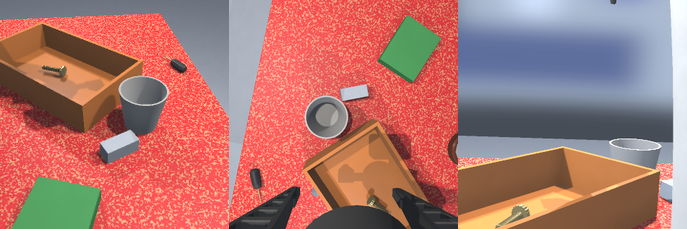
<question>i need the depth for the box at (409,49)
Reply in plain English.</question>
<answer>17.2 in, roughly.</answer>
<question>what is distance of the bolt at (375,204) to the camera
Reply in plain English.</question>
<answer>That's 18.0 in.</answer>
<question>If you measured straight from the bolt at (375,204) to the screwdriver at (255,180) with a ruler, what would you get? Reply in plain English.</question>
<answer>11.1 in or so.</answer>
<question>depth of the coin at (314,192)
Reply in plain English.</question>
<answer>I'd say 18.3 in.</answer>
<question>Could you estimate how far the point at (366,26) is from the camera? Reply in plain English.</question>
<answer>Estimated at 17.9 in.</answer>
<question>What's the camera's distance to the block at (354,92)? Reply in plain English.</question>
<answer>Maybe 17.1 in.</answer>
<question>What's the depth to the screwdriver at (255,180)? Reply in plain English.</question>
<answer>Roughly 17.1 in.</answer>
